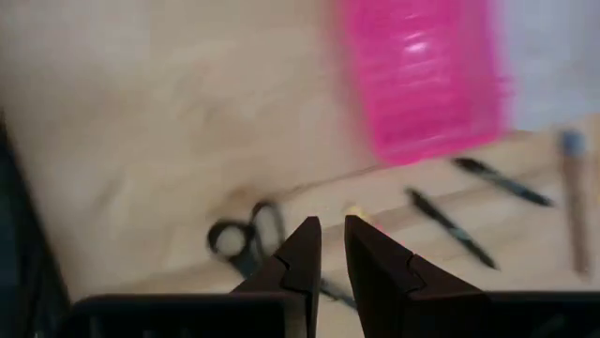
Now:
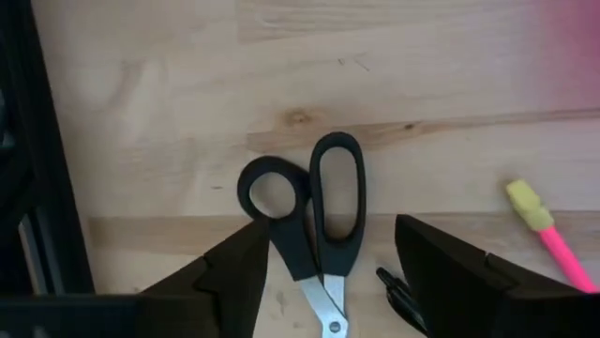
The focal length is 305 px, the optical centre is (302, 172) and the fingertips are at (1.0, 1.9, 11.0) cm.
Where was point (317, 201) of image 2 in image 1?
[258, 240]
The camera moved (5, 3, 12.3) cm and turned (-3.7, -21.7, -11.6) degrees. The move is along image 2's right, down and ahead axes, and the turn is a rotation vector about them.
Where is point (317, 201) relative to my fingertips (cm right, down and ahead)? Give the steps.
In image 1: (258, 240)
Lens distortion: small
Without the rotation = (258, 240) rotated by (3.7, 21.7, 11.6) degrees = (363, 222)
Disparity in x = 363 − 317 = 46 px
Pixels from centre = 363 − 302 = 61 px
Depth = (focal length × move right − pixels from centre × move ahead) / disparity = (305 × 5 − 61 × 12.3) / 46 = (1525 − 750.3) / 46 = 774.7 / 46 = 16.8 cm
Right of the camera = (x − centre x) × depth / focal length = (317 − 302) × 16.8 / 305 = 0.8 cm
Down from the camera = (y − centre y) × depth / focal length = (201 − 172) × 16.8 / 305 = 1.6 cm
From the fingertips = (right, down, depth) − fingertips = (0.8, 1.6, 16.8) − (1.0, 1.9, 11.0) = (-0.2, -0.3, 5.8) cm
Between the fingers? no
